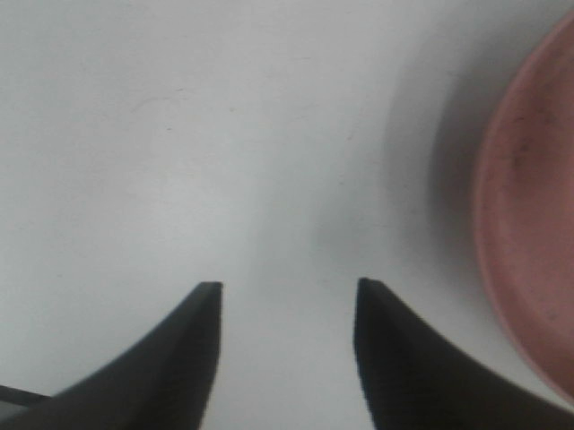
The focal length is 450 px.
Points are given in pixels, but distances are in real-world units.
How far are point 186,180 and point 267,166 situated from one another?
4.0 cm

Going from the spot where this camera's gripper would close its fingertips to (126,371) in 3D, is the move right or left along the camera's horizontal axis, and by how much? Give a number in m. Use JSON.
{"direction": "left", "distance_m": 0.027}

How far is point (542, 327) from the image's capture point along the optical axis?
0.692ft

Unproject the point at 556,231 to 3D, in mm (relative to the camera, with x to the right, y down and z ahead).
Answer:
(124, 16, 209)

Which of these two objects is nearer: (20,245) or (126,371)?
(126,371)

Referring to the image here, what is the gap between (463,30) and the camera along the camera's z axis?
205 millimetres

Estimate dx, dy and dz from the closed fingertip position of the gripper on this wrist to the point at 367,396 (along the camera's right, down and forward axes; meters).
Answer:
(0.019, 0.017, -0.011)

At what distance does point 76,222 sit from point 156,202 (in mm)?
42

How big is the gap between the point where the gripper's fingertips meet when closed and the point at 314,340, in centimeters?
11.1

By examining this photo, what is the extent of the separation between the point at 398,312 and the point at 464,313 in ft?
0.45

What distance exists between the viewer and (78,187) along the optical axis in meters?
0.22

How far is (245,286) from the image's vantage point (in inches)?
8.78

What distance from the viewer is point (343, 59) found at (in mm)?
210

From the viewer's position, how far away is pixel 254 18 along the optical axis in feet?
0.69

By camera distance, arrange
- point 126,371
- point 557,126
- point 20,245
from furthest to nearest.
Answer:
point 20,245, point 557,126, point 126,371

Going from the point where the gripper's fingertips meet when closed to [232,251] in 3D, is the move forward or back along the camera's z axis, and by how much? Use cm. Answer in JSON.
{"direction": "forward", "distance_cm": 10.1}

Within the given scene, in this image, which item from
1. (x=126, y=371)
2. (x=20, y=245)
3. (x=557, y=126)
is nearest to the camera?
(x=126, y=371)

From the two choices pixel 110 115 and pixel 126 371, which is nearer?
pixel 126 371

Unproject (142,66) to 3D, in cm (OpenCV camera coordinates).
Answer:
(-7.0, -6.3, 21.7)

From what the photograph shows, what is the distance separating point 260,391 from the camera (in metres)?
0.23

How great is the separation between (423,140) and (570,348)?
119 millimetres

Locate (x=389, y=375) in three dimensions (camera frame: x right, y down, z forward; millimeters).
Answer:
(21, 36, 91)

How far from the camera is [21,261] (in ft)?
0.75

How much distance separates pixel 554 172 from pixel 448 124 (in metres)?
0.05

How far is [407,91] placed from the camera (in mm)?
209

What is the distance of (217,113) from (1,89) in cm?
10.8
